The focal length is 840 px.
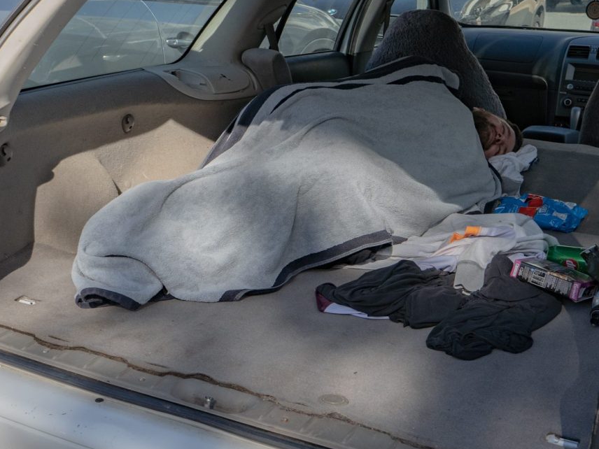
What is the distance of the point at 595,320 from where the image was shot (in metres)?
2.26

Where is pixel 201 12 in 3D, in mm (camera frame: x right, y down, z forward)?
(-487, -1056, 4186)

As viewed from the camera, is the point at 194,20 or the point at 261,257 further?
the point at 194,20

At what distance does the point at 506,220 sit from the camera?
2988 millimetres

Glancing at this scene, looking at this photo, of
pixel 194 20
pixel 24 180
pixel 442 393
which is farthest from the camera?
pixel 194 20

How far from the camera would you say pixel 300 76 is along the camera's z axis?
448cm

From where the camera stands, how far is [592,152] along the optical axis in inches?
143

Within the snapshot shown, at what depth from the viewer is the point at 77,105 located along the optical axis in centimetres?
293

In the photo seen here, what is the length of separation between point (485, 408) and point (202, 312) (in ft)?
3.00

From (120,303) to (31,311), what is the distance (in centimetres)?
25

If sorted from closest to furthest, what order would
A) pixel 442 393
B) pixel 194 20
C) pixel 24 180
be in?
pixel 442 393
pixel 24 180
pixel 194 20

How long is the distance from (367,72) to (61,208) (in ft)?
4.92

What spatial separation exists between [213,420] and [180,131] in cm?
185

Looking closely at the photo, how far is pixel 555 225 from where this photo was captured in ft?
10.5

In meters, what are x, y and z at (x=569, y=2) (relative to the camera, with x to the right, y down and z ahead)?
(1.62, -1.34, 5.01)

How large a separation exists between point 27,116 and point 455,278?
4.77ft

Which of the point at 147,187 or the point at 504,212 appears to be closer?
the point at 147,187

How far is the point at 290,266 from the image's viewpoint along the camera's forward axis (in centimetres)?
275

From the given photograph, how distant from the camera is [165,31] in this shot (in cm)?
420

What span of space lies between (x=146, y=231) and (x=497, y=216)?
1266 mm

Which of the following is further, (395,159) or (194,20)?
(194,20)

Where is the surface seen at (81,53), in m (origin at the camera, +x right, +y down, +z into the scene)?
(-1.00, -0.78, 3.84)

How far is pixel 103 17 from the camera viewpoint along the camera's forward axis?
13.2 ft
